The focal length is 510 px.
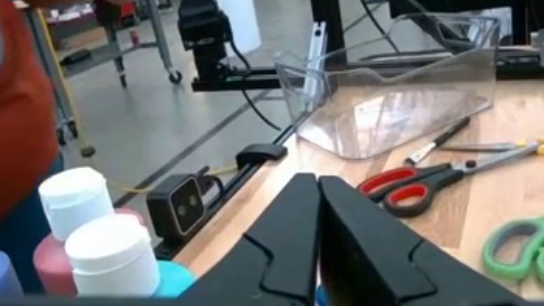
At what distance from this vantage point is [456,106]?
614mm

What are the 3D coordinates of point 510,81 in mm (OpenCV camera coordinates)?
(340, -102, 714)

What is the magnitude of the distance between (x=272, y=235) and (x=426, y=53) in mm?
713

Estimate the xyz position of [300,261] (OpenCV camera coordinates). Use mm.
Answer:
(4, 14, 68)

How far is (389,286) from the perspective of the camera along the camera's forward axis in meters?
0.062

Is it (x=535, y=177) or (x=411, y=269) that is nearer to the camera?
(x=411, y=269)

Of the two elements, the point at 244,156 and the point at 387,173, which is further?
the point at 244,156

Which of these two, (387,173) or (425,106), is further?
(425,106)

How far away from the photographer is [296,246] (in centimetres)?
7.3

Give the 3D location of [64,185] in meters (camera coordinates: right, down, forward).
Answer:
(-0.090, 0.014, 0.221)

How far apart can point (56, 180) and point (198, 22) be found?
2.186 feet

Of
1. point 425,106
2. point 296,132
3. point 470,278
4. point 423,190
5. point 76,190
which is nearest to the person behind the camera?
point 470,278

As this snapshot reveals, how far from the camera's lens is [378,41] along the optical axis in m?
0.762

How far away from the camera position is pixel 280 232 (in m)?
0.078

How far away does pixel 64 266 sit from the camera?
0.212 meters

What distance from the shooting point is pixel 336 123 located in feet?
1.831

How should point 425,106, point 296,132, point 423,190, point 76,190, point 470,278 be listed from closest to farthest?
1. point 470,278
2. point 76,190
3. point 423,190
4. point 425,106
5. point 296,132

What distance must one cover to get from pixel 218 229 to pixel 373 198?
0.150 m

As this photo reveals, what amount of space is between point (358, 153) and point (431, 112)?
109mm

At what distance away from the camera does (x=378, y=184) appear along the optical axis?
1.654ft

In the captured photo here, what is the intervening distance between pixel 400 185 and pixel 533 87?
32.2 cm

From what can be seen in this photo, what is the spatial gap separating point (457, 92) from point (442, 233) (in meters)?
0.249

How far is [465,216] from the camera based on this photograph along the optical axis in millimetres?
437
